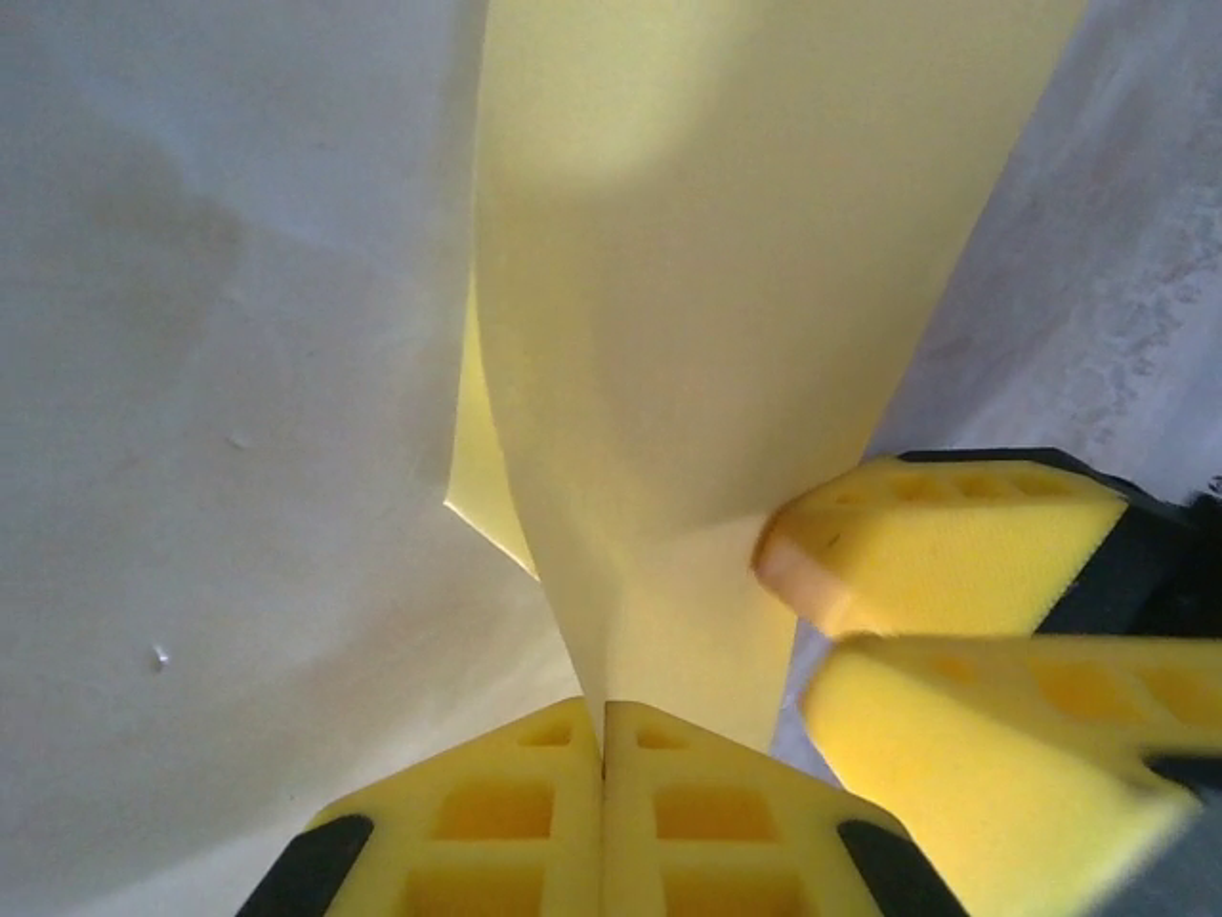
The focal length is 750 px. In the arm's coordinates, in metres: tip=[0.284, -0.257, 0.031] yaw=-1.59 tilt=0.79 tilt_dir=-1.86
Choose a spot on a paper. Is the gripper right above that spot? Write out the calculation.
Paper: pixel (732, 195)
Where the gripper would land: (523, 664)
Offset right in the image ≈ 0.033 m
Offset up in the image ≈ 0.057 m
Image right, in the arm's axes = (cos(yaw), sin(yaw)) = (cos(-1.59), sin(-1.59)) = (-0.019, -1.000)
Image up, in the arm's axes = (-sin(yaw), cos(yaw)) = (1.000, -0.019)
Move = offset right · image right + offset up · image up = 0.033 · (-0.019, -1.000) + 0.057 · (1.000, -0.019) = (0.056, -0.034) m
Goal = tip + move = (0.284, -0.257) + (0.056, -0.034) = (0.340, -0.291) m
Length of the move = √(0.056² + (-0.034)²) = 0.066 m
Lined up (within 0.02 m)? 0.066 ≥ 0.02, so no
